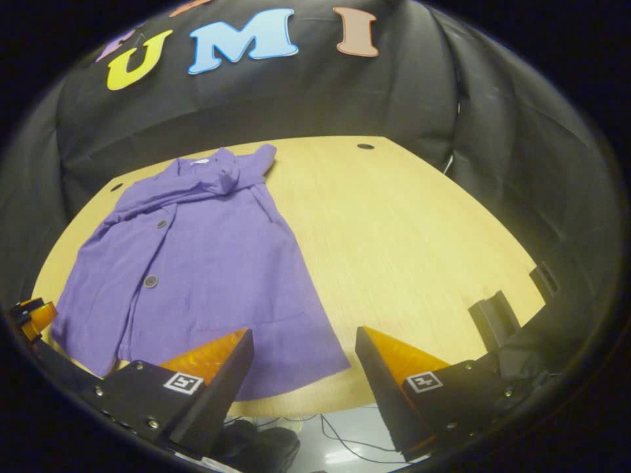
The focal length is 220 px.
I'd like the distance from the camera to the point at (x=395, y=355). Roughly is fine. -> Close to 10 centimeters.
What distance is there between the point at (x=272, y=140) and the point at (x=305, y=169)? Roughly is fine. -> ~30 centimeters
Which one is closer to the lens, the point at (x=243, y=223) or the point at (x=305, y=169), in this image? -> the point at (x=243, y=223)
Is the camera more than 5.7 centimeters away from the point at (x=232, y=339)? (Y/N) -> Y
Camera-wise, the point at (x=378, y=316) or the point at (x=272, y=140), which is closer? -> The point at (x=378, y=316) is in front.
